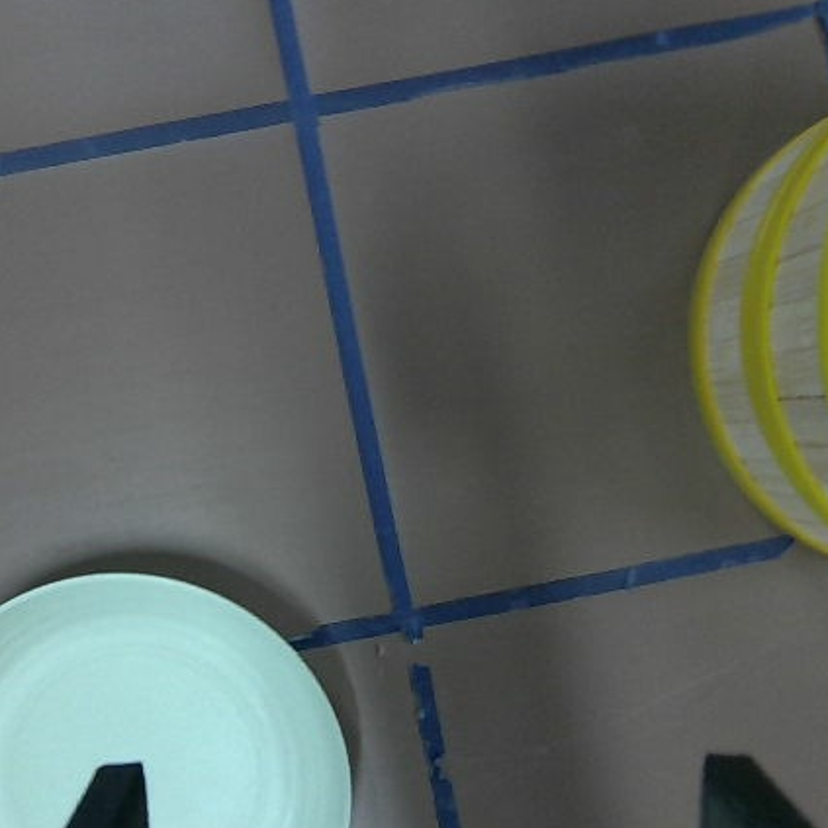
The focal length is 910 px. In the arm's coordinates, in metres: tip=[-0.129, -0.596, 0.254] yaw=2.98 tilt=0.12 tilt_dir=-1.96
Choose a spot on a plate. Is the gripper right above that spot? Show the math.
Plate: at (96, 670)
Where the gripper would land: (364, 583)
Gap right in the image ~ -0.125 m
Gap up in the image ~ -0.038 m
Image right, in the arm's axes = (cos(yaw), sin(yaw)) = (cos(2.98), sin(2.98)) = (-0.987, 0.161)
Image up, in the arm's axes = (-sin(yaw), cos(yaw)) = (-0.161, -0.987)
Move = gap right * image right + gap up * image up = -0.125 * (-0.987, 0.161) + (-0.038) * (-0.161, -0.987) = (0.129, 0.017) m
New position = tip + move = (-0.129, -0.596) + (0.129, 0.017) = (0.000, -0.579) m
Distance to move = sqrt(0.129**2 + 0.017**2) = 0.130 m
Lined up (within 0.02 m)? 0.130 >= 0.02, so no
